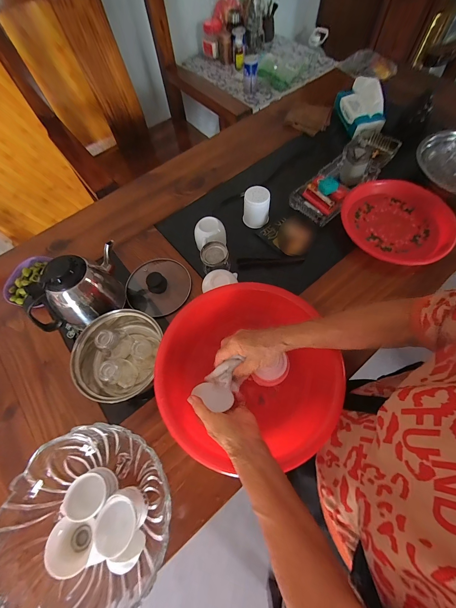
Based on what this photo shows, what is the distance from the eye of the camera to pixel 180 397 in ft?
1.374

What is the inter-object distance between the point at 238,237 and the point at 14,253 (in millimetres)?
578

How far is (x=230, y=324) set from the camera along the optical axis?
0.498 meters

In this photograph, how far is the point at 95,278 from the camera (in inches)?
19.58

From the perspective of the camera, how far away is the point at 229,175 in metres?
0.785

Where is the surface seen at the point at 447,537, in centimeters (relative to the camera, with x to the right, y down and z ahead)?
(16.4, 17.5, 18.9)

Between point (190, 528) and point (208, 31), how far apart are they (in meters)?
1.910

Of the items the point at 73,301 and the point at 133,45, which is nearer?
the point at 73,301

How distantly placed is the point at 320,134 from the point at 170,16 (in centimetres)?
118.7

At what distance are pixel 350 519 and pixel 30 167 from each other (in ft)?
5.705

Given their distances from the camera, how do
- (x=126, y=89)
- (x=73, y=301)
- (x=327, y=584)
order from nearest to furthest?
(x=327, y=584)
(x=73, y=301)
(x=126, y=89)

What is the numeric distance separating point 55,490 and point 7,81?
1.458m

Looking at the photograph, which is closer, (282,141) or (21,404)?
(21,404)

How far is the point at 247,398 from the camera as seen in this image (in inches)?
18.78

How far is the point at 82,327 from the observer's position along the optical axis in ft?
1.720

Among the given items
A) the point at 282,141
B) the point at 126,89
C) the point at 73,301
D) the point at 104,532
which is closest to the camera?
the point at 104,532

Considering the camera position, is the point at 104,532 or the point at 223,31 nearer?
the point at 104,532

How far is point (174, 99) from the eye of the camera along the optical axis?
4.119 feet

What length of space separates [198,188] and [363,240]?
0.453 meters

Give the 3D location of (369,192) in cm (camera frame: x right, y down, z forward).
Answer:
(36.6, -28.8, 65.4)

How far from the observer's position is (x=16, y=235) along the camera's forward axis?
4.575ft

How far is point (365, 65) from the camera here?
918 millimetres

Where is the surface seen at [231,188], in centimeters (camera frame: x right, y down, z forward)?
(0.8, -32.4, 70.9)
